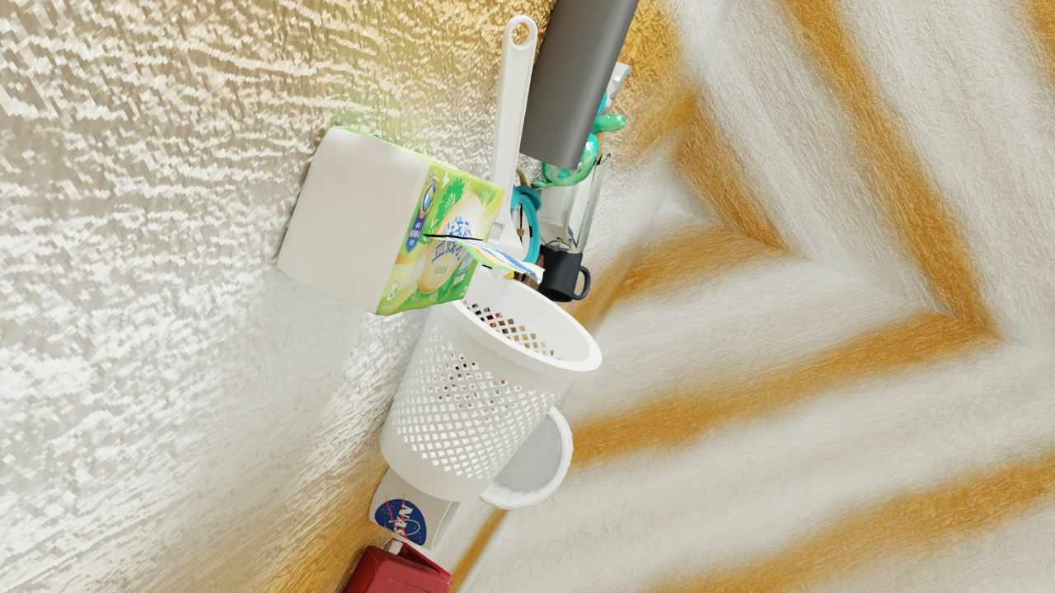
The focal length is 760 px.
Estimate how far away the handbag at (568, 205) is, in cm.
109.3
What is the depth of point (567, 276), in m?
1.17
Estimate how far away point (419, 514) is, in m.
0.91
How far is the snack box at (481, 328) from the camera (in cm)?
105.6
